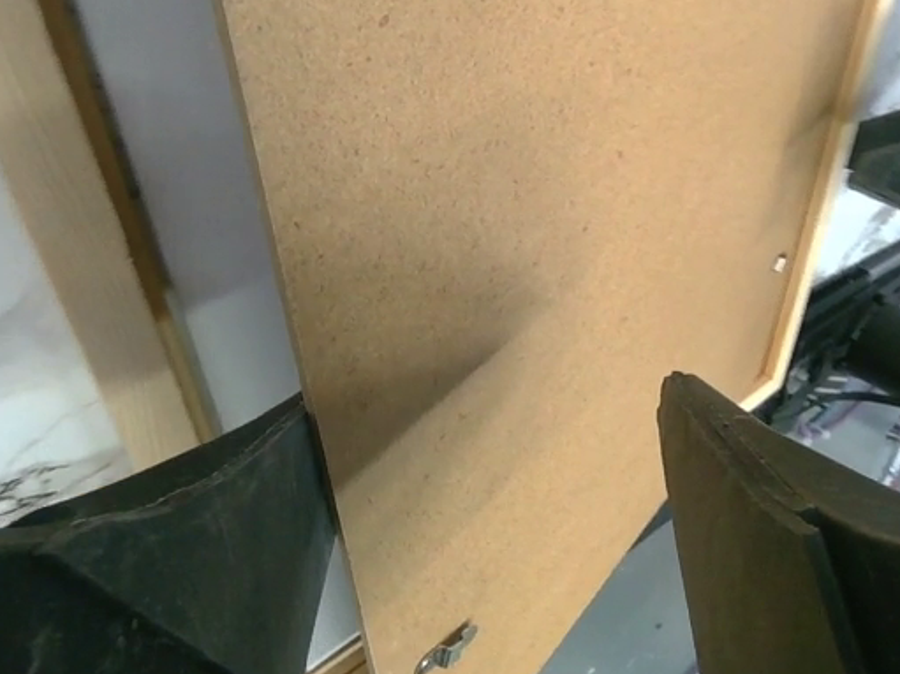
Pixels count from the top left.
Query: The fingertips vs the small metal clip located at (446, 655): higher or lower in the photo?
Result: higher
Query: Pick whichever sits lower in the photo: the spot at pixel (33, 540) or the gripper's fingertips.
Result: the spot at pixel (33, 540)
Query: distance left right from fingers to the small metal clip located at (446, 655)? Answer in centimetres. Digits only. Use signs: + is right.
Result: -2.7
